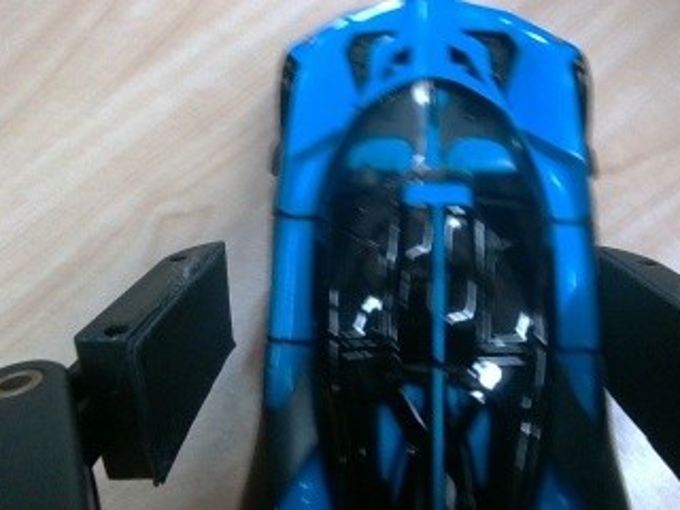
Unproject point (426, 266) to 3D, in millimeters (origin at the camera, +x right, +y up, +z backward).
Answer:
(14, -2, -72)

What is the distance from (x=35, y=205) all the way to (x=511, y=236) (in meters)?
0.12

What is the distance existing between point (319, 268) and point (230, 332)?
44mm

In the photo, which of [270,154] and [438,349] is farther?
[270,154]

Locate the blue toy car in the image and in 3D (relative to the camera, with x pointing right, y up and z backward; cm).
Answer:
(432, 264), at (1.5, -0.2, -7.2)

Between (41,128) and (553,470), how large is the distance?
0.492 feet

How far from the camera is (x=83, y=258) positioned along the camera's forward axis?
0.401 feet

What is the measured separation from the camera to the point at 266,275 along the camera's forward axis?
0.12 m

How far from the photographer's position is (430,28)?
0.09m

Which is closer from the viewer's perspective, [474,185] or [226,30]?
[474,185]

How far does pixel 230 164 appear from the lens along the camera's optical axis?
0.12m

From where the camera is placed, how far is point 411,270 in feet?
0.24

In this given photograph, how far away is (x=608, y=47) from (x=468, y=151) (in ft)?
0.25

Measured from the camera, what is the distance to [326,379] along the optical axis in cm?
7.3

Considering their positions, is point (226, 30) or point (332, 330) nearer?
point (332, 330)

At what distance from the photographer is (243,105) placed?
0.13 metres

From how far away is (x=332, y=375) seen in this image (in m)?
0.07

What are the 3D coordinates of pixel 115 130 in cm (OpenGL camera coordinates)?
(-6.2, 3.5, -13.1)
